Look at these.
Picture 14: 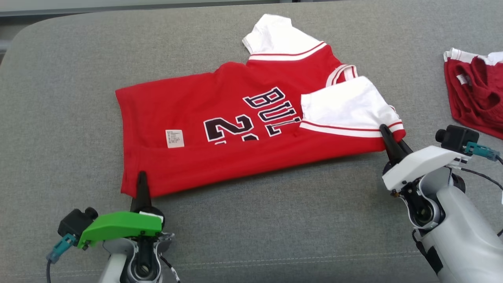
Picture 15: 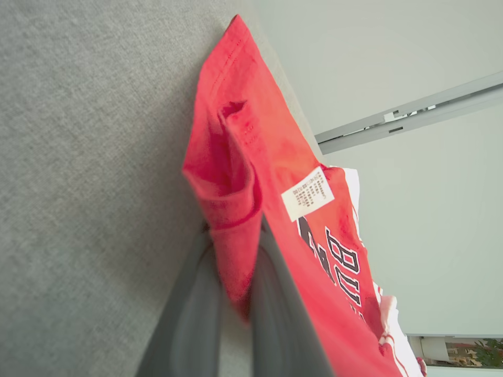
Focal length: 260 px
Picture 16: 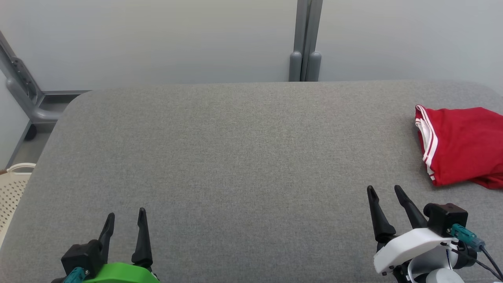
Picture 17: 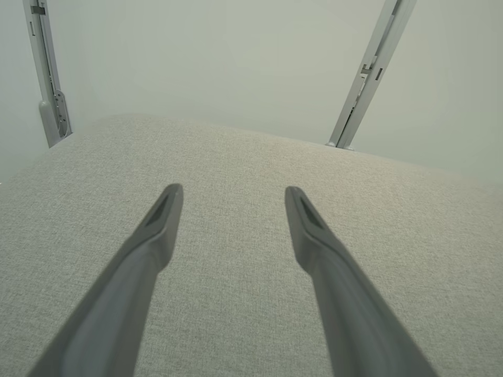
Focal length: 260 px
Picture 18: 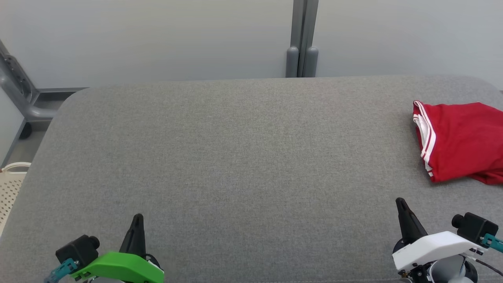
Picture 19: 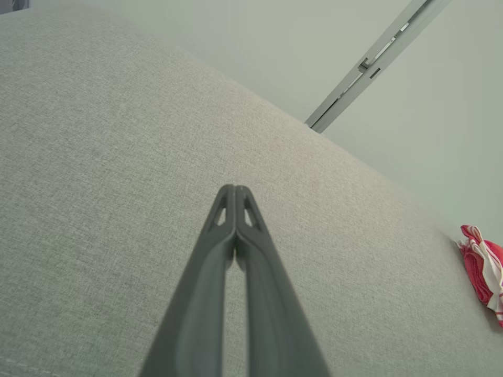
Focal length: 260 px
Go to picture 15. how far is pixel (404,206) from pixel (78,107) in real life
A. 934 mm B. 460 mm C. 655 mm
A. 934 mm
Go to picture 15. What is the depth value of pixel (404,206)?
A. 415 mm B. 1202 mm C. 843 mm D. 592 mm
C. 843 mm
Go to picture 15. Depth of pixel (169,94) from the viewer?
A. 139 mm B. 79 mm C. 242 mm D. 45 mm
A. 139 mm
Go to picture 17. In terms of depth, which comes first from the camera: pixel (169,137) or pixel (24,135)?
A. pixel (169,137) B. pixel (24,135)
A. pixel (169,137)
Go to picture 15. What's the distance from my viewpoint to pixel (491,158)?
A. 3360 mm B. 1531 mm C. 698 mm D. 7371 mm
C. 698 mm
